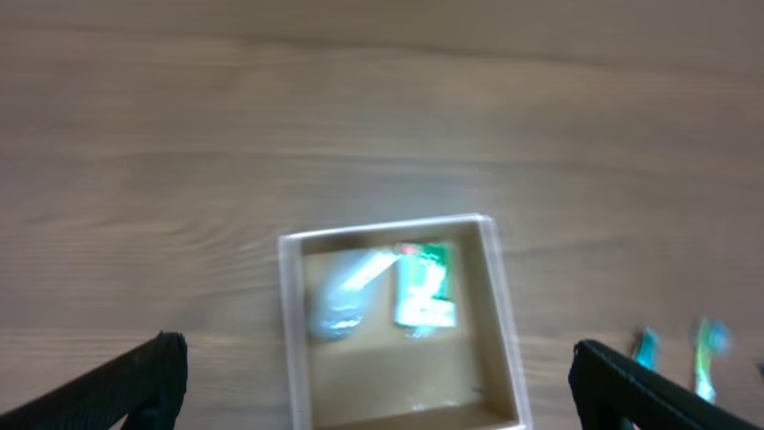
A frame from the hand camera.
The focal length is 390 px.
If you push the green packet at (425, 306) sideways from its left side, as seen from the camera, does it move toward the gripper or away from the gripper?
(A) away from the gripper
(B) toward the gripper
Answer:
A
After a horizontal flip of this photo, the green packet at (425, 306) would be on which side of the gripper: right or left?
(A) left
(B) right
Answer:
A
